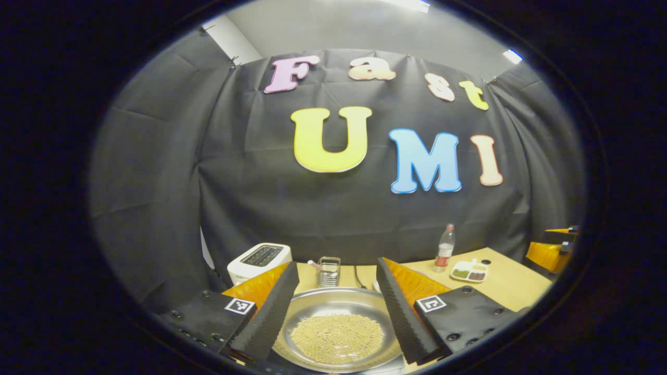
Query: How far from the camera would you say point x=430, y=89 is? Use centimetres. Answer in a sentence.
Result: From the lens, point x=430, y=89 is about 63.8 cm away.
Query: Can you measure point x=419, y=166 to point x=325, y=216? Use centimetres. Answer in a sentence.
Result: From point x=419, y=166 to point x=325, y=216 it is 45.5 cm.
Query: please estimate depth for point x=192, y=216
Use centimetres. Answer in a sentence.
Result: The depth of point x=192, y=216 is 58.3 cm.
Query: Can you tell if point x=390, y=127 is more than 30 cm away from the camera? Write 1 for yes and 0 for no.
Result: 1
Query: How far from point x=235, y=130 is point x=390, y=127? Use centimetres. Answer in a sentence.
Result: Point x=390, y=127 and point x=235, y=130 sit about 71.3 cm from each other.
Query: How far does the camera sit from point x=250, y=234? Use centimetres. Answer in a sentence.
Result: The image puts point x=250, y=234 at a depth of 66.3 cm.
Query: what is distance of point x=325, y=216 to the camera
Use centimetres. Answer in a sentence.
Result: Point x=325, y=216 sits 64.3 cm from the camera.
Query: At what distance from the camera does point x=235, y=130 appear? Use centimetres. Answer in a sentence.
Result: From where the picture was taken, point x=235, y=130 is about 65.1 cm away.
